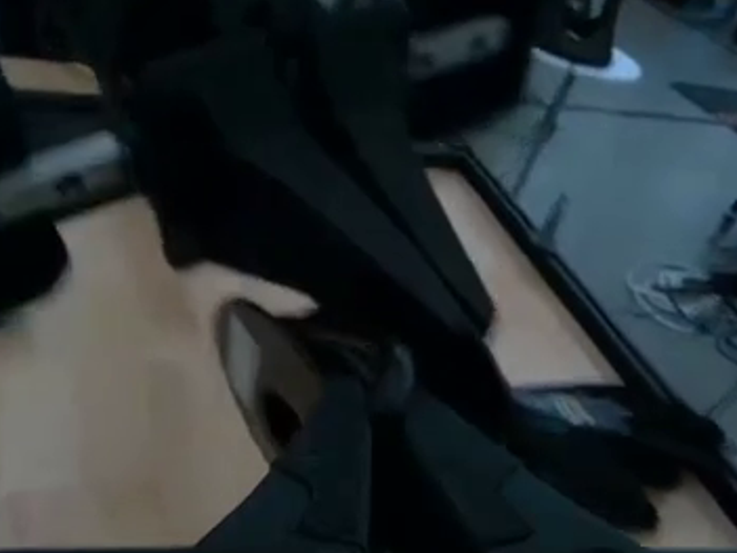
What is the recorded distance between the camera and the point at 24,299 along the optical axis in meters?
0.162

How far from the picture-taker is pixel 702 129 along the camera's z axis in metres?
3.955

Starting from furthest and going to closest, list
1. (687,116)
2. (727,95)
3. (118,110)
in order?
(727,95)
(687,116)
(118,110)

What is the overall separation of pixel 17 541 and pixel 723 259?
113.59 inches

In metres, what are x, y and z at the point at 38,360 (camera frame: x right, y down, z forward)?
(-0.220, 0.056, 0.434)

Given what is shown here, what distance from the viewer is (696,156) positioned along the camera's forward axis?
360.0 cm

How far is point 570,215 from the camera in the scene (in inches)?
107.50

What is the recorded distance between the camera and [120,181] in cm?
16.3

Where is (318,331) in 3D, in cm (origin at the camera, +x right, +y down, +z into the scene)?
(-1.1, 1.2, 14.9)

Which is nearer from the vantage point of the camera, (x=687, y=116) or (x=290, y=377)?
(x=290, y=377)

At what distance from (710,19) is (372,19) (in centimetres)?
634.1

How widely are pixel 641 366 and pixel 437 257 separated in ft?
1.637

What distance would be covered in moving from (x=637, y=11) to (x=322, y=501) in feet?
20.649

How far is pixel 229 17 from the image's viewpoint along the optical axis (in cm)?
16.6

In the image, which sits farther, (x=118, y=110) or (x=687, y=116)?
(x=687, y=116)

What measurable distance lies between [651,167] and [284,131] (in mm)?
3525

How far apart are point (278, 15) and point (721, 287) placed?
8.870 ft

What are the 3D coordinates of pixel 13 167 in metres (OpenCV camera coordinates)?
(-0.078, -0.024, 0.143)

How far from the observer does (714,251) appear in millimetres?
2810

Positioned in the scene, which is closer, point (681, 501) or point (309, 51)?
point (309, 51)

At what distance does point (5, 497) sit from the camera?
0.356 meters

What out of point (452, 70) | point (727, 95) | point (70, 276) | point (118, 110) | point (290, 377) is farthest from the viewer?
point (727, 95)

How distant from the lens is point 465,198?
0.779 metres
